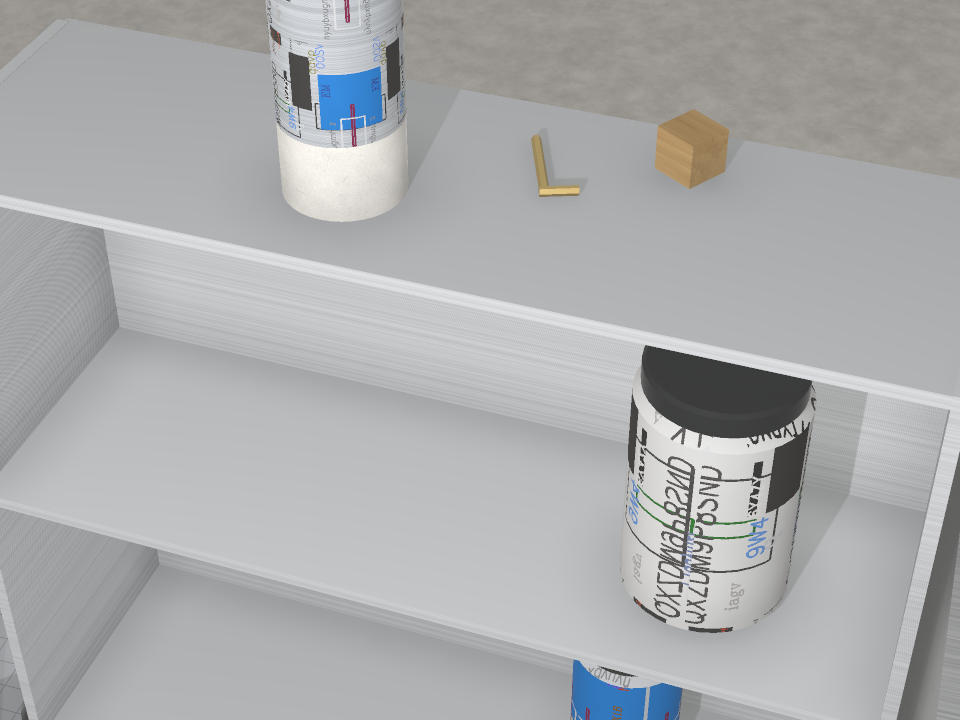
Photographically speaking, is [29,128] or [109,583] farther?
[109,583]

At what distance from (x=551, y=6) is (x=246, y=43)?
0.740m

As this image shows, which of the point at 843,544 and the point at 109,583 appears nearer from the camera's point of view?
the point at 843,544

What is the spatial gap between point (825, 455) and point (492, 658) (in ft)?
0.998

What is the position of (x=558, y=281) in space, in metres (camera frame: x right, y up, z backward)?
(0.035, 0.035, -0.767)

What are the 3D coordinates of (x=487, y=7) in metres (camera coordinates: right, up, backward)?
(0.018, 0.850, -4.191)

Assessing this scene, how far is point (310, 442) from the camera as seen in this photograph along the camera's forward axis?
3.286 feet

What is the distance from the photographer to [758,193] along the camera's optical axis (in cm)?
82.1

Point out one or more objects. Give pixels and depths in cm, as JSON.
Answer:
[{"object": "hex key", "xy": [542, 174], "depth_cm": 82.6}, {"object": "jar", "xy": [712, 489], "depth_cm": 81.9}]

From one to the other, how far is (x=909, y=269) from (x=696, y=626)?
22.0 centimetres

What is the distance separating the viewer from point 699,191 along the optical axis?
0.822 meters

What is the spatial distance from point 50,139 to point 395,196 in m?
0.182

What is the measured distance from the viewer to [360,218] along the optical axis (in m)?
0.803

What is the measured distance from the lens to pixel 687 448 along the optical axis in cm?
80.8

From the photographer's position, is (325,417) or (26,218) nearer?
(26,218)

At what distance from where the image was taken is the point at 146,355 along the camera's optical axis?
1.063 meters

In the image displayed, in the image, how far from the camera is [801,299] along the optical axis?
75.7 cm

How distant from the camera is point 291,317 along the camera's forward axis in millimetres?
1030
